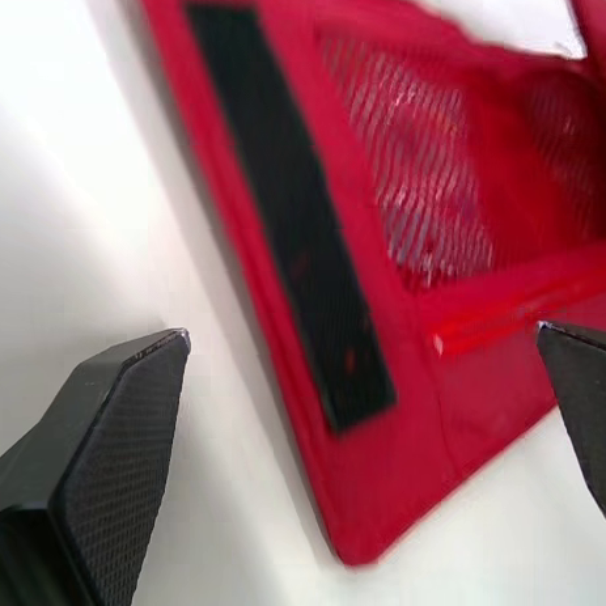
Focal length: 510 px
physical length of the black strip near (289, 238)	107 millimeters
